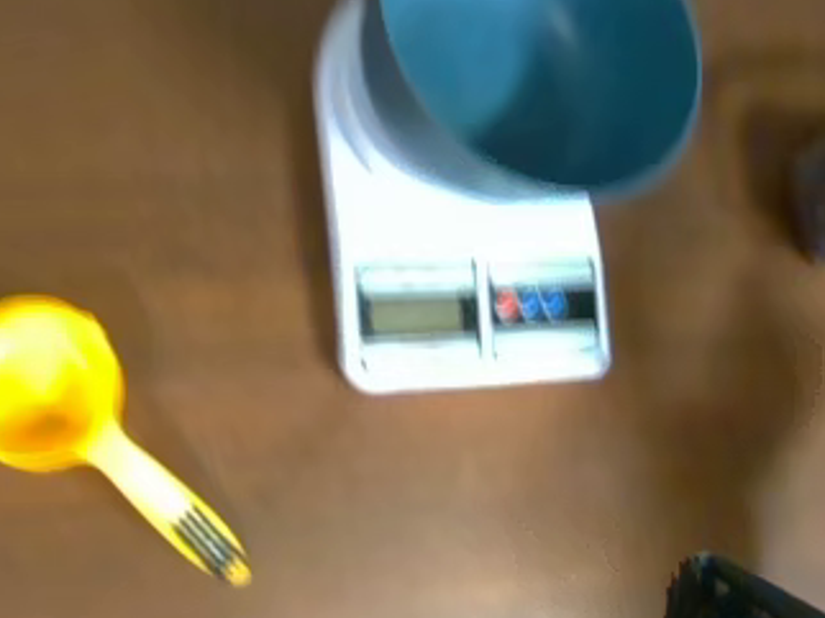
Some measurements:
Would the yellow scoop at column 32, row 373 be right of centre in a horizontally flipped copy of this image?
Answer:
Yes.
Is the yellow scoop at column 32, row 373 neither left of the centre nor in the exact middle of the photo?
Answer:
No.
